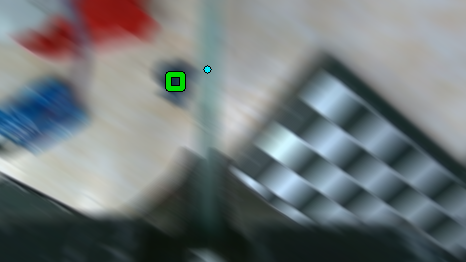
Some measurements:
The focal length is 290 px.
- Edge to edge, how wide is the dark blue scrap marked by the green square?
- 3.1 centimetres
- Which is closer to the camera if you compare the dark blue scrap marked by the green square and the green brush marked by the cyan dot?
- the green brush
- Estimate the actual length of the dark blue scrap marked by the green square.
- 4.6 centimetres
